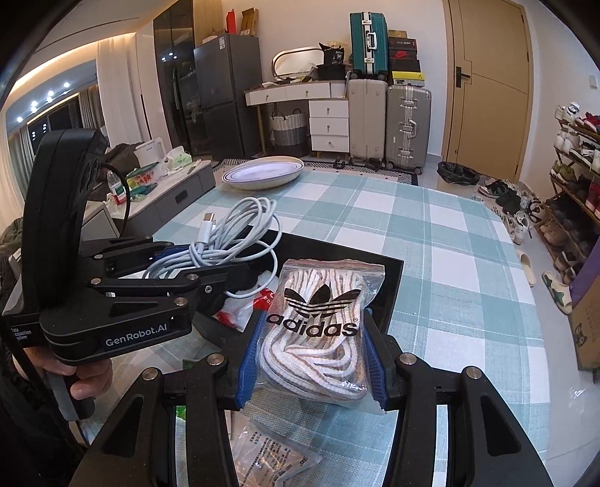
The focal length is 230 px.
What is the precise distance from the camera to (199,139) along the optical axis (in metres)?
2.288

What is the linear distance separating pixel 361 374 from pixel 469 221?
1.405 ft

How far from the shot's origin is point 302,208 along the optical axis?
0.428 metres

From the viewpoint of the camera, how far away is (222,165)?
2.110m

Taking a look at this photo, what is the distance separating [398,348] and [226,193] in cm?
52.6

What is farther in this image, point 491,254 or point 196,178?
point 196,178

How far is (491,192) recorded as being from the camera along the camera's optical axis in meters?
1.353

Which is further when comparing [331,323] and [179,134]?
[179,134]

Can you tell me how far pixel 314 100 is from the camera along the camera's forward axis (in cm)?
159.8

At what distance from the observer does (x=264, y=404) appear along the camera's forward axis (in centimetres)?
17.5

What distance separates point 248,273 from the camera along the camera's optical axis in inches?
6.48

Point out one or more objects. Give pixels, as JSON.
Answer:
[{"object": "shallow black tray", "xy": [390, 289]}]

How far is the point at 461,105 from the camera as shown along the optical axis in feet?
4.706

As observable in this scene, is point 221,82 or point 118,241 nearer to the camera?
point 118,241

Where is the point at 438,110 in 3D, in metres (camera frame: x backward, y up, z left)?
(-1.585, 1.409, -1.198)

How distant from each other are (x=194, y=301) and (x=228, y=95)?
2407 millimetres

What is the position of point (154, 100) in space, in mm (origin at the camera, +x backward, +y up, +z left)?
(-2002, 2155, 2126)

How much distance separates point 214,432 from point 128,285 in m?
0.093
